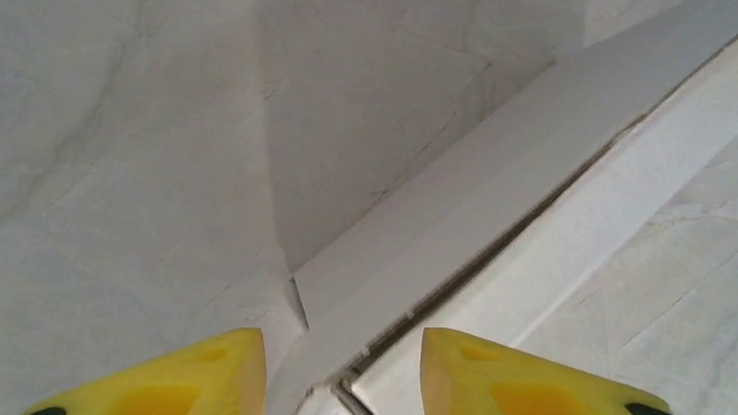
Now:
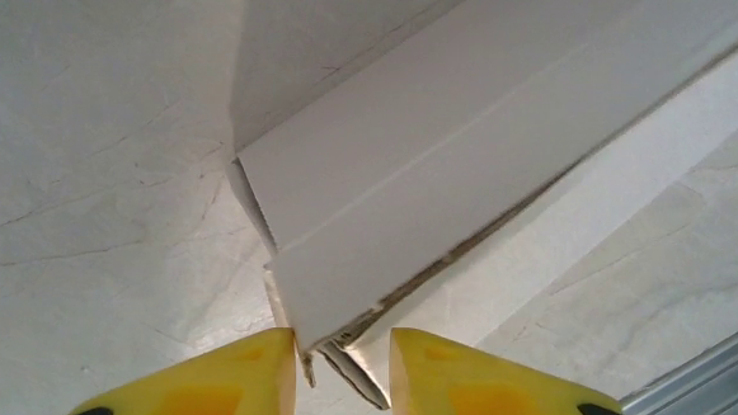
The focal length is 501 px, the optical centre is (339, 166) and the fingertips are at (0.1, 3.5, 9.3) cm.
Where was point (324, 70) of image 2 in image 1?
[373, 195]
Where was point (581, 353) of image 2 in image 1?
[672, 397]
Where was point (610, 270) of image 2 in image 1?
[674, 311]
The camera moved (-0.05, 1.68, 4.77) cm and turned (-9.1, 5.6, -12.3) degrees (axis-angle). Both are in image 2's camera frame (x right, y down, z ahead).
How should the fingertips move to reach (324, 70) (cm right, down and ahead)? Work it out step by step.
Same point in image 1: (373, 195)
Lens distortion: small
With the camera's turn undone = (373, 195) rotated by (9.1, -5.6, 12.3) degrees = (326, 117)
Disparity in y = 117 - 70 = 47 px
Pixels from centre = 117 - 166 = -49 px
Depth = (focal length · move down - pixels from centre · move ahead) / disparity = (501 · 1.68 - (-49) · 4.77) / 47 = (841.68 - (-233.73)) / 47 = 1075.41 / 47 = 22.9 cm
Right of the camera = (x - centre x) · depth / focal length = (324 - 339) · 22.9 / 501 = -0.7 cm
Down from the camera = (y - centre y) · depth / focal length = (70 - 166) · 22.9 / 501 = -4.4 cm
Offset = (right, down, depth) - fingertips = (-0.7, -4.4, 22.9) - (0.1, 3.5, 9.3) = (-0.8, -7.9, 13.6) cm
Would closing now pinch that exact spot? no
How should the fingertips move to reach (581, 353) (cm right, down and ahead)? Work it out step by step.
Same point in image 1: (672, 397)
Lens distortion: small
With the camera's turn undone = (672, 397) rotated by (9.1, -5.6, 12.3) degrees = (546, 350)
Disparity in x = 546 - 581 = -35 px
Pixels from centre = 546 - 339 = 207 px
Depth = (focal length · move right - pixels from centre · move ahead) / disparity = (501 · (-0.05) - 207 · 4.77) / (-35) = (-25.05 - 987.39) / (-35) = -1012.44 / (-35) = 28.9 cm
Right of the camera ≈ 14.1 cm
Down from the camera ≈ 10.9 cm
Offset = (right, down, depth) - fingertips = (14.1, 10.9, 28.9) - (0.1, 3.5, 9.3) = (14.0, 7.4, 19.6) cm
Would closing now pinch that exact spot? no
